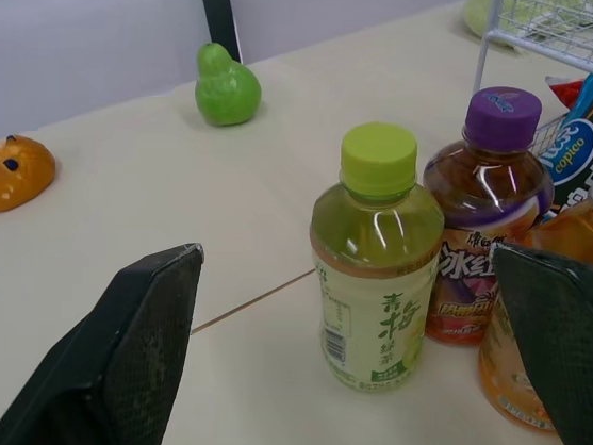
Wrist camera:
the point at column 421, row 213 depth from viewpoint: 6.8 inches
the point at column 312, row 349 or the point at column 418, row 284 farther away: the point at column 312, row 349
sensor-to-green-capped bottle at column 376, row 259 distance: 6.7 inches
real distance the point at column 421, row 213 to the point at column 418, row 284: 1.3 inches
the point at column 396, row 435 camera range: 8.9 inches
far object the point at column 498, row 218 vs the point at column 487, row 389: the point at column 487, row 389
